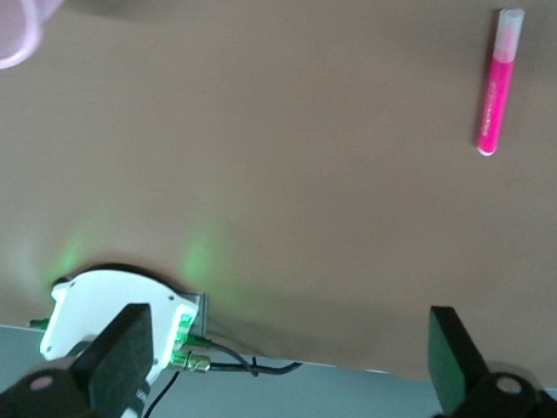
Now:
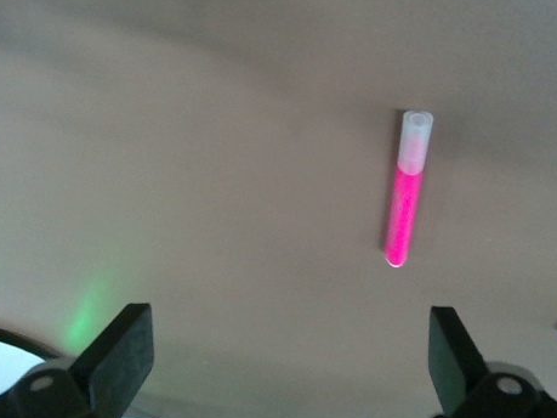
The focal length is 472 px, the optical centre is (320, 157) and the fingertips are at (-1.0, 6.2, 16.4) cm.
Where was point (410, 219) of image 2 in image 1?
[502, 106]
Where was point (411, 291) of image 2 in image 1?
[499, 181]
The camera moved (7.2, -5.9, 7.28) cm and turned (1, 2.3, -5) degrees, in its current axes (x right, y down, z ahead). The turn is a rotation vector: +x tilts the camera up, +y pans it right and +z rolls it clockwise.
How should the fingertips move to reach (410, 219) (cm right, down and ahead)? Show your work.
Same point in image 1: (502, 106)
Lens distortion: small
Corrected for the turn = (502, 106) rotated by (-1, -2.3, 5) degrees = (484, 130)
Disparity in y = 130 - 219 = -89 px
Pixels from centre = 130 - 157 = -27 px
Depth = (focal length * move down - pixels from centre * move ahead) / disparity = (472 * (-5.9) - (-27) * 7.28) / (-89) = (-2784.8 - (-196.56)) / (-89) = -2588.24 / (-89) = 29.1 cm
Right of the camera = (x - centre x) * depth / focal length = (410 - 320) * 29.1 / 472 = 5.5 cm
Down from the camera = (y - centre y) * depth / focal length = (219 - 157) * 29.1 / 472 = 3.8 cm
From the fingertips = (right, down, depth) - fingertips = (5.5, 3.8, 29.1) - (-1.0, 6.2, 16.4) = (6.5, -2.4, 12.7) cm
Between the fingers? no
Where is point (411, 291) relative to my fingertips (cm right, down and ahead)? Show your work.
Same point in image 1: (499, 181)
Lens distortion: small
Corrected for the turn = (499, 181) rotated by (-1, -2.3, 5) degrees = (475, 203)
Disparity in y = 203 - 291 = -88 px
Pixels from centre = 203 - 157 = 46 px
Depth = (focal length * move down - pixels from centre * move ahead) / disparity = (472 * (-5.9) - 46 * 7.28) / (-88) = (-2784.8 - 334.88) / (-88) = -3119.68 / (-88) = 35.5 cm
Right of the camera = (x - centre x) * depth / focal length = (411 - 320) * 35.5 / 472 = 6.8 cm
Down from the camera = (y - centre y) * depth / focal length = (291 - 157) * 35.5 / 472 = 10.1 cm
From the fingertips = (right, down, depth) - fingertips = (6.8, 10.1, 35.5) - (-1.0, 6.2, 16.4) = (7.8, 3.9, 19.1) cm
Between the fingers? no
